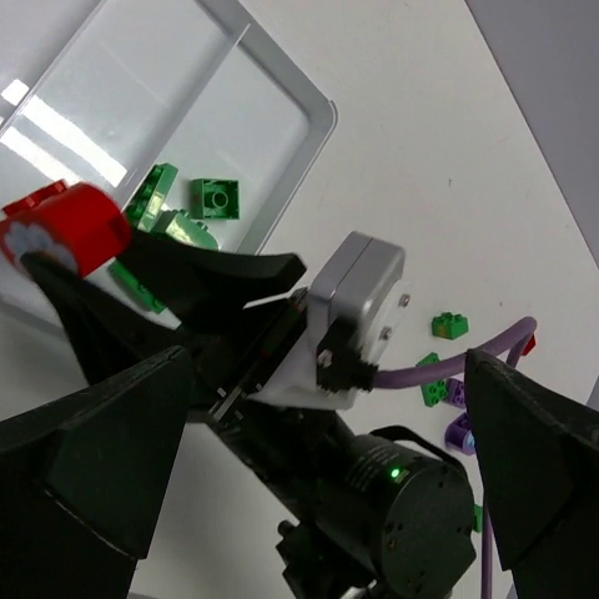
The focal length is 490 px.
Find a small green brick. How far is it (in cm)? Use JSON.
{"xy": [448, 325], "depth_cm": 59.3}
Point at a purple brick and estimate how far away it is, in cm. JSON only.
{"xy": [454, 398], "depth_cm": 63.8}
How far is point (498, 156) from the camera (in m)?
0.648
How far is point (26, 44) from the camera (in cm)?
31.4
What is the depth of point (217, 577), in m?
0.467
